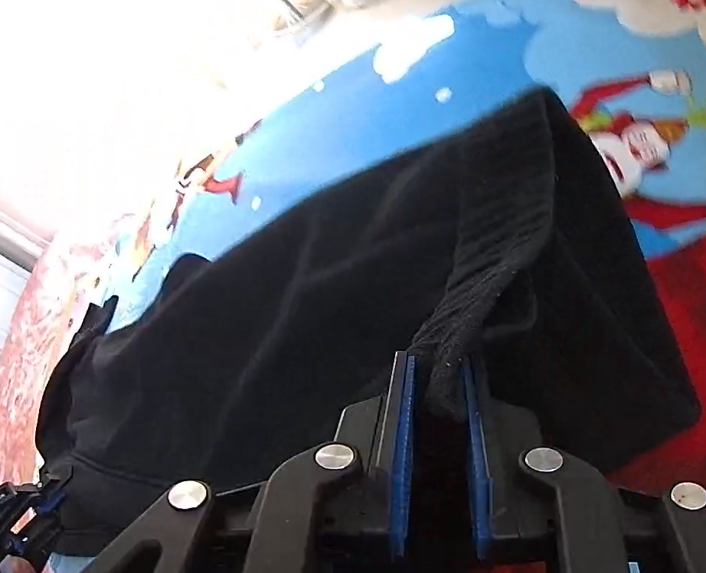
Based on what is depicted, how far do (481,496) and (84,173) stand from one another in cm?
149.9

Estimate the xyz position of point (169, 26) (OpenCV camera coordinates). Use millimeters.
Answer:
(-396, -509, 804)

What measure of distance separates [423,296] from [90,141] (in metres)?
1.254

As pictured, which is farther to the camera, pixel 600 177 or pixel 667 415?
pixel 600 177

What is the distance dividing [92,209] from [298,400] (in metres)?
1.144

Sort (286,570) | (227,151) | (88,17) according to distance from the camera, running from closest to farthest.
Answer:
(286,570) → (227,151) → (88,17)

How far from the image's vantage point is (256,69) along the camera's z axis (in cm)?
77.9

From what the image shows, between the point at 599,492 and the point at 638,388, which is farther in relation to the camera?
the point at 638,388

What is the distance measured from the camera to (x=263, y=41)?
0.858 m

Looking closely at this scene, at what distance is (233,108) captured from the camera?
29.96 inches

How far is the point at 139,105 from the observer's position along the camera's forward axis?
1.003 m

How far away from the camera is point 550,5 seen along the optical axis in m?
0.291

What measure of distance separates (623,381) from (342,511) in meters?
0.123

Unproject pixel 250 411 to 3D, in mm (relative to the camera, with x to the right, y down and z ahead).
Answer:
(-62, 73, 268)

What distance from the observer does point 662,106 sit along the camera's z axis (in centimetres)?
19.7

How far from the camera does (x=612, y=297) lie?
0.548 feet

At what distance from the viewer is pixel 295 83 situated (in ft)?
2.002

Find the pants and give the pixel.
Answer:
(357, 294)
